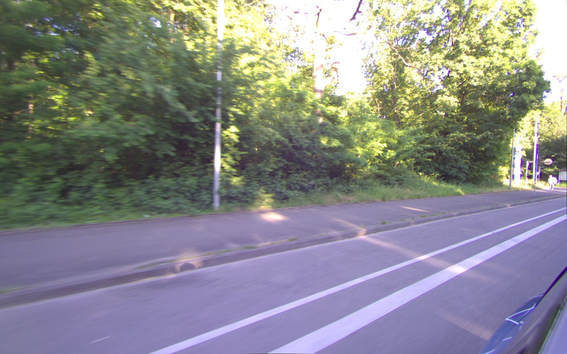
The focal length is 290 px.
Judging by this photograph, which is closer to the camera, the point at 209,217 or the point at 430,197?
the point at 209,217

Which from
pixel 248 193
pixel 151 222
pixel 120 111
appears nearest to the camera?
pixel 151 222

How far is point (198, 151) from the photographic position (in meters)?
9.94

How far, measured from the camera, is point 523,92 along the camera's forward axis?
68.4 ft

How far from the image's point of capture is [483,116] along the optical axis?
77.9ft

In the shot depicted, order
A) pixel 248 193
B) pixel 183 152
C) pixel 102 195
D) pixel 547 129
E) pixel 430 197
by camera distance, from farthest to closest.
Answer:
pixel 547 129 → pixel 430 197 → pixel 183 152 → pixel 248 193 → pixel 102 195

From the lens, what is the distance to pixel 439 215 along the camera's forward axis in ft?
34.7

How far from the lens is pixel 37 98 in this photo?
24.7ft

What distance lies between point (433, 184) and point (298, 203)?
529 inches

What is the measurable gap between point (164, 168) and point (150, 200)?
1148mm

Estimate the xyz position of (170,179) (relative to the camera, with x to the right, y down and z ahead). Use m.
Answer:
(-3.34, 0.17, 8.99)

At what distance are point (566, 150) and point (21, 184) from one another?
207ft

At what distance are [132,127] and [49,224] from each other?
2.92 metres

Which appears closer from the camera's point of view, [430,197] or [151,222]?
[151,222]

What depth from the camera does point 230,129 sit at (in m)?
9.78

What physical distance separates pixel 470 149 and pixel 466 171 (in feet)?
9.57

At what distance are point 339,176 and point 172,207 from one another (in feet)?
29.9

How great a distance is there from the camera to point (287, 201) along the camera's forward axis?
38.4 feet

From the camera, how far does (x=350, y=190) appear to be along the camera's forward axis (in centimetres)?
1447

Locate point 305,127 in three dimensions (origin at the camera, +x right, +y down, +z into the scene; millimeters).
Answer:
(1094, -1907, 12501)

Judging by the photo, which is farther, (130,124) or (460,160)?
(460,160)

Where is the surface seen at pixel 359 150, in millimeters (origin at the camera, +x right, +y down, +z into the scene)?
(4118, -1143, 15181)

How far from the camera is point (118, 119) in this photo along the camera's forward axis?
27.0 feet
